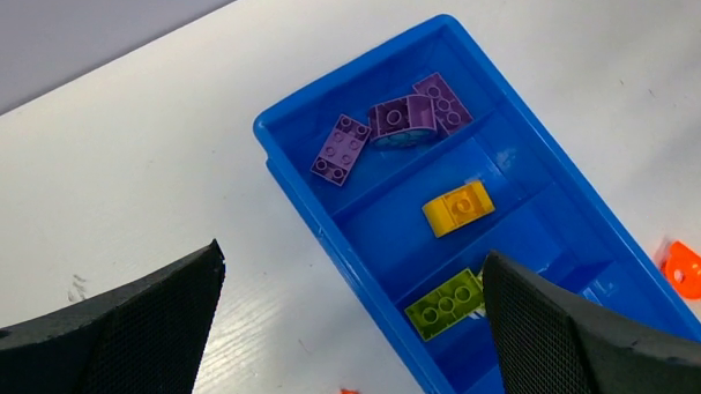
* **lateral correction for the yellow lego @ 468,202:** 9 cm right
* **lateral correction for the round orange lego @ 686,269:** 31 cm right
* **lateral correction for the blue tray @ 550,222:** 17 cm right
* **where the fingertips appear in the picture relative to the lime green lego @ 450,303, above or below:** above
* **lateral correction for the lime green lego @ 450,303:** 7 cm right
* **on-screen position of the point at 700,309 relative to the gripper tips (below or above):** below
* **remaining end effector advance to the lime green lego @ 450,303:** 9 cm
